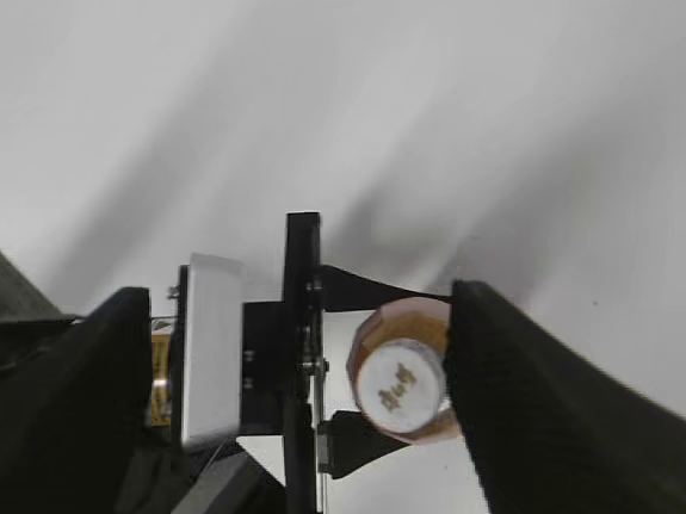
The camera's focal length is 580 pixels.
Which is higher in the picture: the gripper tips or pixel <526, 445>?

the gripper tips

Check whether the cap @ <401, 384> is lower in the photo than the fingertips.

yes

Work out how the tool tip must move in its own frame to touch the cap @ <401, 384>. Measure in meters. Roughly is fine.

right: 0.03 / down: 0.06 / forward: 0.06

